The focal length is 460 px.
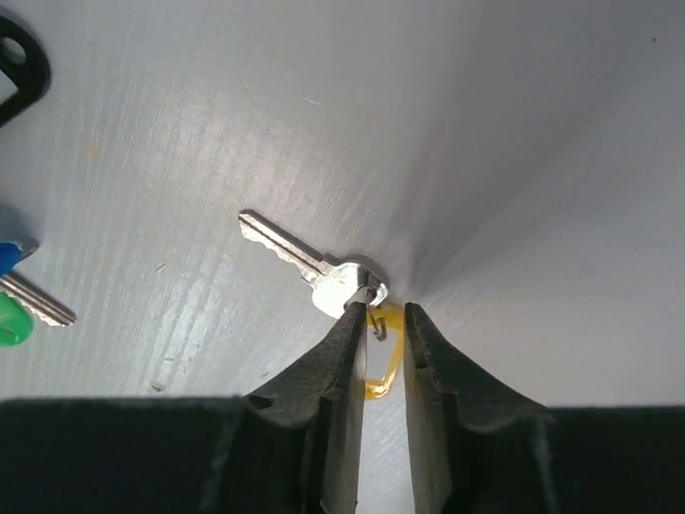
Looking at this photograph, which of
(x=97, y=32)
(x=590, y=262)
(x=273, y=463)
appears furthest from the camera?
(x=590, y=262)

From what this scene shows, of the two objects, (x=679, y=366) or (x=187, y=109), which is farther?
(x=679, y=366)

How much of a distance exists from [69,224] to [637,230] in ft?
0.581

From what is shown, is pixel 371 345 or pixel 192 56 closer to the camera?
pixel 192 56

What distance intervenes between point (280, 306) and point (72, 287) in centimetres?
7.2

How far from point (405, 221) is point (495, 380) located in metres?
0.066

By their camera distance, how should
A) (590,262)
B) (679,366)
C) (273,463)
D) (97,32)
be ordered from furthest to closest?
(679,366) > (590,262) > (97,32) > (273,463)

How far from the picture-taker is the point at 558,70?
11.0cm

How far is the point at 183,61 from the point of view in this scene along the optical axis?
0.396 ft

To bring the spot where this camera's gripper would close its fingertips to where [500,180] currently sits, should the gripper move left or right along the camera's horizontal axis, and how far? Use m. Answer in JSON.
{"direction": "right", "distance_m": 0.032}

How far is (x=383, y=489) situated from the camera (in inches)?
8.92

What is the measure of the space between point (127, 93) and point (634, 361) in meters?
0.188

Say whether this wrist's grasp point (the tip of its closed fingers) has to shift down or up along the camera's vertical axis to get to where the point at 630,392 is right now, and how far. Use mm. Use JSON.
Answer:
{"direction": "down", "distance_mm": 37}

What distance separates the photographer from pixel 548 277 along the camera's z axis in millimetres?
145

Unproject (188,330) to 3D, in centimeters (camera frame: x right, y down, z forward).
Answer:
(-5.6, 2.7, 17.5)

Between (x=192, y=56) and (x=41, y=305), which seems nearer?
(x=192, y=56)

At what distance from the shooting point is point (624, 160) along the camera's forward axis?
0.120 meters

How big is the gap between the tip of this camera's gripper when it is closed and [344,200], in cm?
3.8

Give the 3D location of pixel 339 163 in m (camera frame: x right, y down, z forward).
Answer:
(0.000, -0.026, 0.131)

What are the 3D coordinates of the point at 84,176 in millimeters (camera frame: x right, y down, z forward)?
(-75, -24, 143)

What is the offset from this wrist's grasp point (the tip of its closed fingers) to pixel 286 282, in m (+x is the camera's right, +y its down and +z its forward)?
(-0.032, -0.009, 0.009)

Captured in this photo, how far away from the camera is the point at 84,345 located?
18.5 cm

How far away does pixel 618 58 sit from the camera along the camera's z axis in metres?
0.107

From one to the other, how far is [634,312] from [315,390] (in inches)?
4.97

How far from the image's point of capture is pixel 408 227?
0.140 m

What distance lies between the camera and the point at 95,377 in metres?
0.196

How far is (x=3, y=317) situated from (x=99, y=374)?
3.9 cm
